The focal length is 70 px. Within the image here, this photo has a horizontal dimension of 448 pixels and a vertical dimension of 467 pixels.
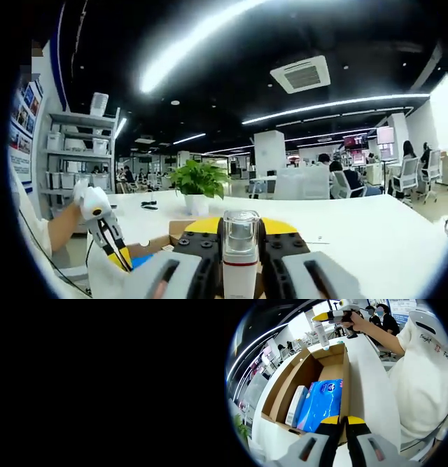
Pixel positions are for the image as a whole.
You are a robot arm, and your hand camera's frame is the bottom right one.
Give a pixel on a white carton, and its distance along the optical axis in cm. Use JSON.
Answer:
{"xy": [295, 405], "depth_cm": 14.9}

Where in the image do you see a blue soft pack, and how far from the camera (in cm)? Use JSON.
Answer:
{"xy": [322, 404], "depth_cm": 14.2}

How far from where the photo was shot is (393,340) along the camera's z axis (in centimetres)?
22.9

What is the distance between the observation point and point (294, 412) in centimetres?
13.7

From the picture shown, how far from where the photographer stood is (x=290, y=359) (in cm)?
73.3

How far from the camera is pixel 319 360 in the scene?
309 millimetres

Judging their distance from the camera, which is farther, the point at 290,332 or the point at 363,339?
the point at 290,332

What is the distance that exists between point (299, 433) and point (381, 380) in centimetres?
25.5

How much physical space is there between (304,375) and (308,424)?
6.71 inches

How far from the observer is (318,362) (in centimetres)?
31.7

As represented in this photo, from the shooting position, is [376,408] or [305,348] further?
[305,348]

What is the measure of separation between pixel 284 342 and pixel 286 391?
17.847ft

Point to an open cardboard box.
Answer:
[345, 383]

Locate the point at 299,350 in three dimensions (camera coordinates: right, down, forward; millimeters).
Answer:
(-2168, -1720, 3030)

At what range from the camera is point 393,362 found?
0.365 meters

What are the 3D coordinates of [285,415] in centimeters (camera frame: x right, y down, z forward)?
(-14.2, 8.1, 13.5)

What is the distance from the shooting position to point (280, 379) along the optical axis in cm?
26.1

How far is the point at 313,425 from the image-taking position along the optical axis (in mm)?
117

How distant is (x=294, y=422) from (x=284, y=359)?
10.585ft

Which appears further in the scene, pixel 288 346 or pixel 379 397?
pixel 288 346
